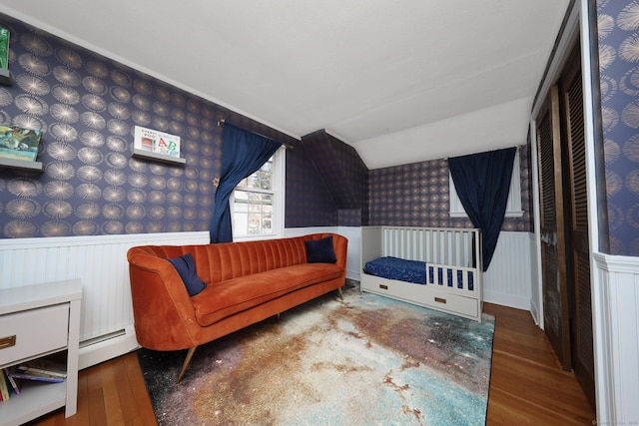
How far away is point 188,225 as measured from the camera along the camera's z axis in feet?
7.36

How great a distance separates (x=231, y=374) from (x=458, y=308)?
2348 mm

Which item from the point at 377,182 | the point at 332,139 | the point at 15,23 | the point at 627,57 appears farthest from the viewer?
the point at 377,182

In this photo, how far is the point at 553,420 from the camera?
3.80 ft

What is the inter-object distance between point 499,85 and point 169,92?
319 cm

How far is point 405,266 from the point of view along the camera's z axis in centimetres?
294

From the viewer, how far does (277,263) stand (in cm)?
271

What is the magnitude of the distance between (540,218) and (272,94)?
10.0 feet

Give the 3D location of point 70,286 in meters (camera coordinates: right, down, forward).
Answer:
(-1.58, 0.47, 1.38)

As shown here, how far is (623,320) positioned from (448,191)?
2.63 metres

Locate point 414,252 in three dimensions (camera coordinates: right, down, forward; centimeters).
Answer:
(152, 64, 348)

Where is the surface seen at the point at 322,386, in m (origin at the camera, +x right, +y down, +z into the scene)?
(0.02, 1.11, 1.39)

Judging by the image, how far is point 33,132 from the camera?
145 cm

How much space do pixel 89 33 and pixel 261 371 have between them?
9.06 feet

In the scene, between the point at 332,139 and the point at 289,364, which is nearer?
the point at 289,364

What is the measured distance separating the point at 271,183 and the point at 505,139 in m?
3.17

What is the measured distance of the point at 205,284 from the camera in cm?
185

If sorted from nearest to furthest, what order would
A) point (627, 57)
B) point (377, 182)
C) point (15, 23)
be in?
point (627, 57) → point (15, 23) → point (377, 182)

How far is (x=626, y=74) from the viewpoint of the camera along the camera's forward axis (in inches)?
36.3

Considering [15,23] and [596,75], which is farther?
[15,23]

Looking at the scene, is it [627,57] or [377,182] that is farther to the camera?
[377,182]

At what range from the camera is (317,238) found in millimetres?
3301

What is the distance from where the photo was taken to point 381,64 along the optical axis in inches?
72.4
